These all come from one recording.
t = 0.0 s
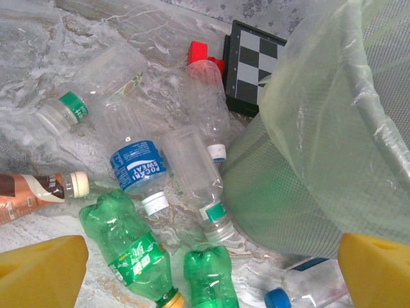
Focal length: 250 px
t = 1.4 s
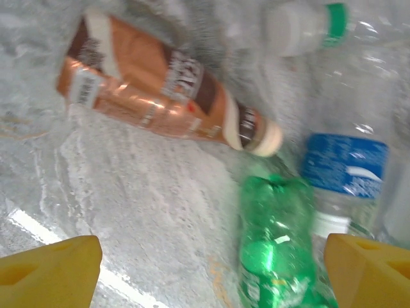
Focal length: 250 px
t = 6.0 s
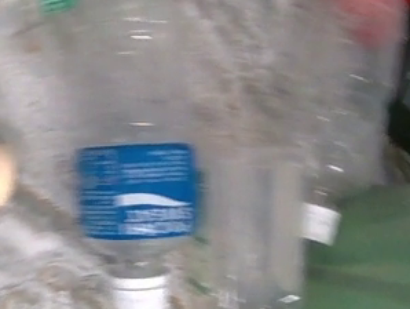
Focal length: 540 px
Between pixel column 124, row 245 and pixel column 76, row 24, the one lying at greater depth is pixel column 76, row 24.
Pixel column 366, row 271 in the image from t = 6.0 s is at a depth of 30.0 centimetres.
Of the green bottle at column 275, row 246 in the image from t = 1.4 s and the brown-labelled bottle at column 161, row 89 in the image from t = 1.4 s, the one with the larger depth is the green bottle.
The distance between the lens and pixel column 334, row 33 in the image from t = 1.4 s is 19.7 centimetres.
